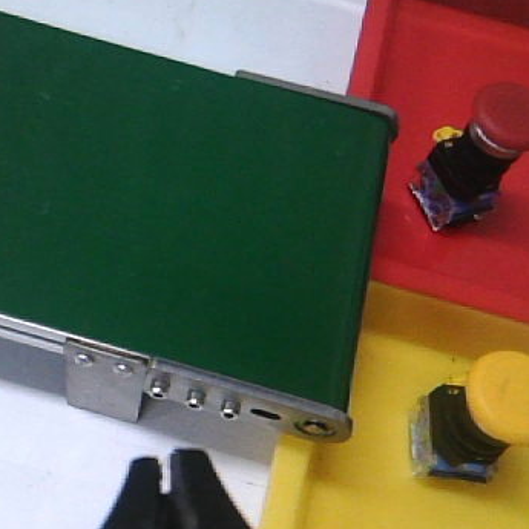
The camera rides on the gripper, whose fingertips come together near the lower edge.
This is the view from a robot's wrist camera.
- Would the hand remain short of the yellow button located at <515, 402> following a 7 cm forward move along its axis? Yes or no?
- yes
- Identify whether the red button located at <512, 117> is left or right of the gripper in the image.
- right
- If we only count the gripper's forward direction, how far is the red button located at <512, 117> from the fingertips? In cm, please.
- 25.5 cm
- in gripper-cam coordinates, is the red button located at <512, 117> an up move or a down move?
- up
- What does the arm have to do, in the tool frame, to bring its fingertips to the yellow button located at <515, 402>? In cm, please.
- 12.8 cm right, 6.2 cm down, 15.6 cm forward
